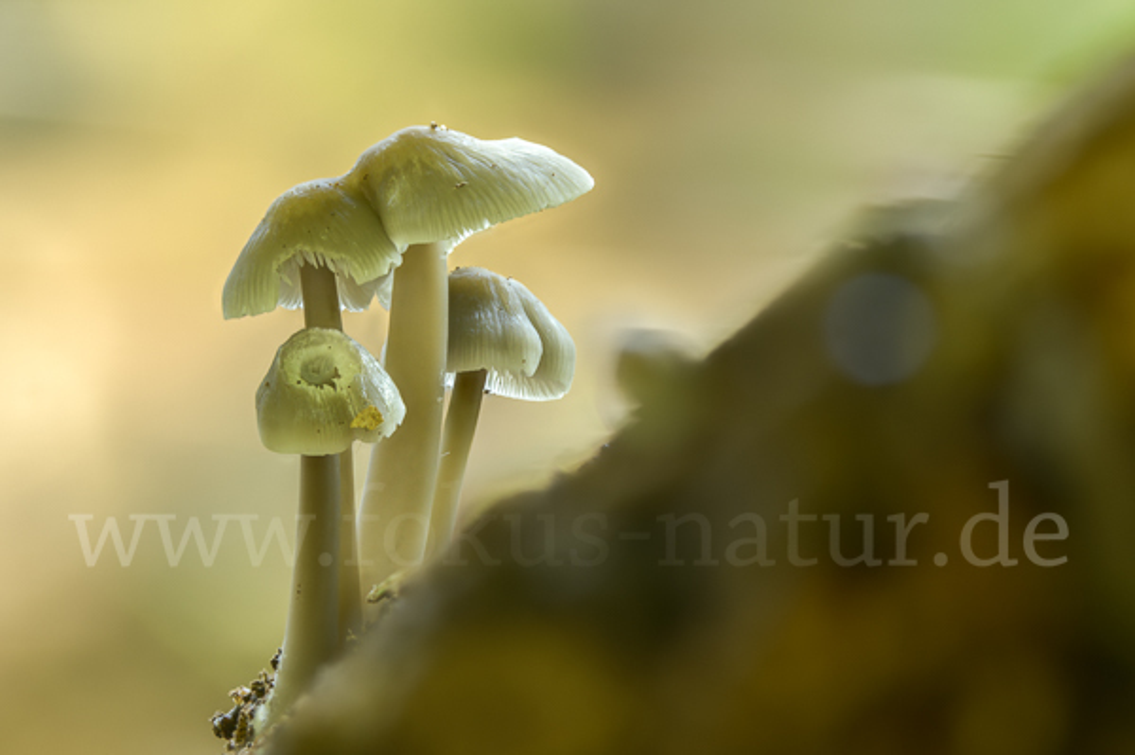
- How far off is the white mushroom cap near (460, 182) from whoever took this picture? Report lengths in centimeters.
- 12.4 cm
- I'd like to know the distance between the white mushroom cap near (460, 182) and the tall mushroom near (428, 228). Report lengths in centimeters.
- 0.7 cm
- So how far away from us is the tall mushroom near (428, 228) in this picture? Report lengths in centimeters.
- 12.3 cm
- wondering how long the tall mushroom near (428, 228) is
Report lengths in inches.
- 2.4 in
